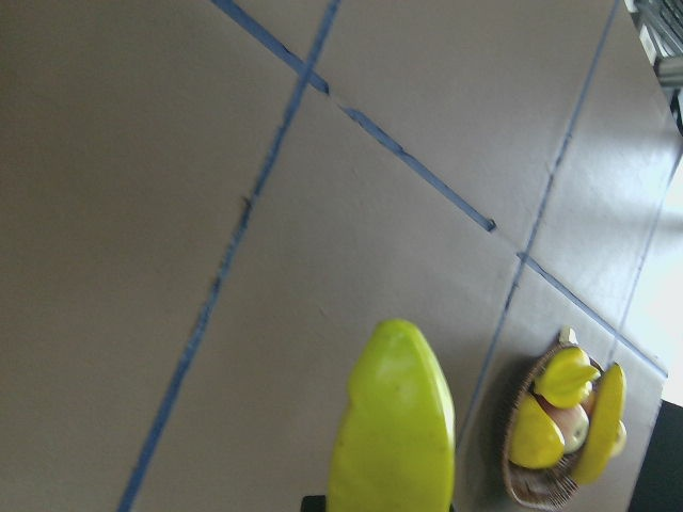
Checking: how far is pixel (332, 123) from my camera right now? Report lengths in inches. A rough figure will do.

Maybe 17 inches.

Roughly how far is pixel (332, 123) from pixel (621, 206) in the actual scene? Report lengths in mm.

687 millimetres

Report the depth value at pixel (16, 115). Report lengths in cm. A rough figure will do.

I'd estimate 28 centimetres.

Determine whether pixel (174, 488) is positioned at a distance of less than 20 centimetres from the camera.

no

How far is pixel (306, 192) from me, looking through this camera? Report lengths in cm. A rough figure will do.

It's about 42 centimetres away.

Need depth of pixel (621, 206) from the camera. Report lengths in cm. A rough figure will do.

Close to 89 centimetres.

